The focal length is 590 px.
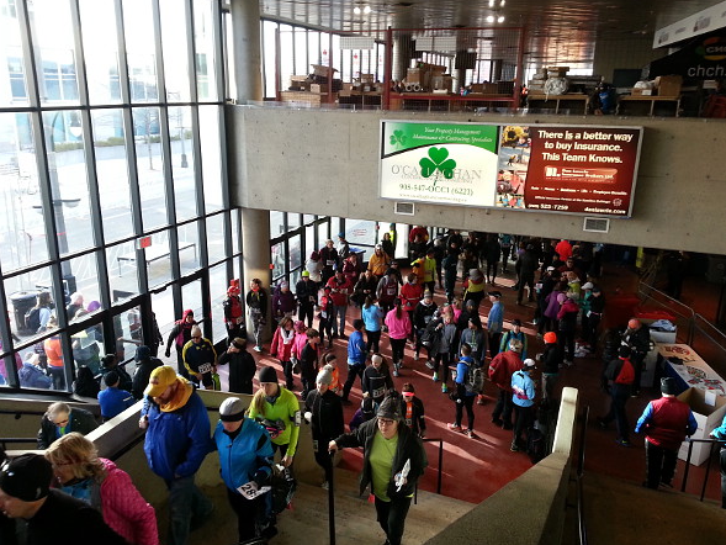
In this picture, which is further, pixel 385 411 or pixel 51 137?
pixel 51 137

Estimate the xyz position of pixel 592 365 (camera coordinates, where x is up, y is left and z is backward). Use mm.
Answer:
(-1973, -4860, -12500)

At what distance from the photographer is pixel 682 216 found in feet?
31.1

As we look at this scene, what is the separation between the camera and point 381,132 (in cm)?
1107

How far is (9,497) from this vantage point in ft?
9.30

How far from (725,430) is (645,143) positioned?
4563 mm

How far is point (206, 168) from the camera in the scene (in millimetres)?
12542

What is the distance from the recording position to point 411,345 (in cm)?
1359

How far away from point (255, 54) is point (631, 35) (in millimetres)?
15168

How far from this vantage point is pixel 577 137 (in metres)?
9.72

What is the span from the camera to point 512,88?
40.7 ft

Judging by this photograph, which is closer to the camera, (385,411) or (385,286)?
(385,411)

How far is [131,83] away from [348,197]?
4.42 m

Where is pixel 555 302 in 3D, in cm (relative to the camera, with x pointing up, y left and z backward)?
(-63, -404, -1238)

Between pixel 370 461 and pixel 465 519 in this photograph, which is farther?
pixel 370 461

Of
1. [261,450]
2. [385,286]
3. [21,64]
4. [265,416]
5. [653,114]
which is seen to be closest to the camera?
[261,450]

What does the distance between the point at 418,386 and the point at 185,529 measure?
7.30 m

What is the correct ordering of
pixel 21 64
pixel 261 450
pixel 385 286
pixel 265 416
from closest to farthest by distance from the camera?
pixel 261 450 → pixel 265 416 → pixel 21 64 → pixel 385 286

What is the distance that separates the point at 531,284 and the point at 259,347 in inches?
307

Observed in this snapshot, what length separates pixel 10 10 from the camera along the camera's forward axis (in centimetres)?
804

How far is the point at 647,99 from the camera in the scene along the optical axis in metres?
10.2

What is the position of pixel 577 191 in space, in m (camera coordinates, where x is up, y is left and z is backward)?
(1.36, -3.61, -9.93)

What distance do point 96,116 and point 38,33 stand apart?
1498 millimetres
